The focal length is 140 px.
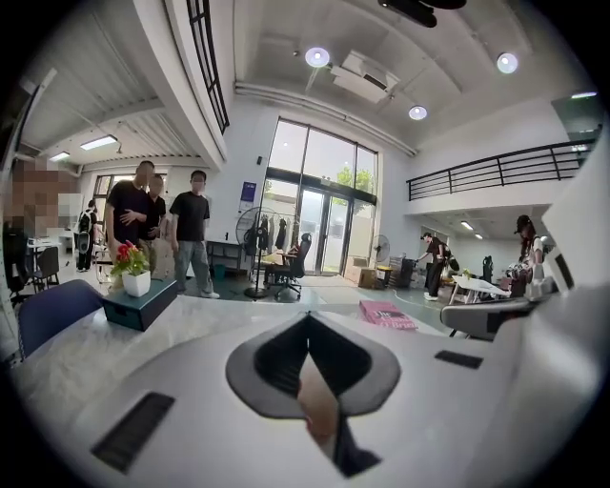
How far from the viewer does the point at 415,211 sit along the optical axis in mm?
3894

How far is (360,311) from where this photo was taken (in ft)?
1.839

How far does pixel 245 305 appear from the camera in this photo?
1.596ft

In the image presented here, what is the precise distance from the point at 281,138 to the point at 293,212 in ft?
6.723

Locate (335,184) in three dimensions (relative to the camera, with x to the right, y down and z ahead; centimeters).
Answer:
(85.7, -159.4, 380.1)

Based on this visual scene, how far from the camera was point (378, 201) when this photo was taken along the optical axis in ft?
13.584

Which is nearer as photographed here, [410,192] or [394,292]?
[394,292]

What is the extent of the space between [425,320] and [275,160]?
4.520 meters

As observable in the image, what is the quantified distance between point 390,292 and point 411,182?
388.0 centimetres

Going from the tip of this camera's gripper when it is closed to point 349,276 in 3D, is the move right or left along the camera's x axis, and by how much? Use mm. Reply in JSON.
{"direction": "right", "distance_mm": 1190}

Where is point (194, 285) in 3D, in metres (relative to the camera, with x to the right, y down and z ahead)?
(-1.849, 0.742, 2.000)

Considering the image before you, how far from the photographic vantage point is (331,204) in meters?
3.868

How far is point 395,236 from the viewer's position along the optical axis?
13.877ft

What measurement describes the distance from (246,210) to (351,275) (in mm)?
3078

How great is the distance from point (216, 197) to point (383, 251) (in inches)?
178.40

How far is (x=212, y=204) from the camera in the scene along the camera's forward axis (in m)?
2.742

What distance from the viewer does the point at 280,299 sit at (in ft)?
6.991

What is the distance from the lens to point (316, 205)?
375.4 centimetres

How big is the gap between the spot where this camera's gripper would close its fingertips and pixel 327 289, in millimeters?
2994

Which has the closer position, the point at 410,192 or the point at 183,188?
the point at 183,188

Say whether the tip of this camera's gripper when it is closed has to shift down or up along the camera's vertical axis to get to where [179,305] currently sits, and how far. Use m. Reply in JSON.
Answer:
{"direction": "down", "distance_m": 0.162}

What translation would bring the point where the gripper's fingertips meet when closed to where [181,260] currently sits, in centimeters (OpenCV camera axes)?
(-152.8, 18.5, 132.3)

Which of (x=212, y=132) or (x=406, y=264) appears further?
(x=406, y=264)

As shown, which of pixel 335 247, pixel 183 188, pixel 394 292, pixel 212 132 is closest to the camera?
pixel 212 132

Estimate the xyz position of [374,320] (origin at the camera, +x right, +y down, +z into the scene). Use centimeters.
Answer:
(23.9, 27.7, 43.3)

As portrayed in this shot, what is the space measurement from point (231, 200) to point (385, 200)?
4328mm

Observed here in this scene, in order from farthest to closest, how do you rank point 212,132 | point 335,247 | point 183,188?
point 335,247 → point 183,188 → point 212,132
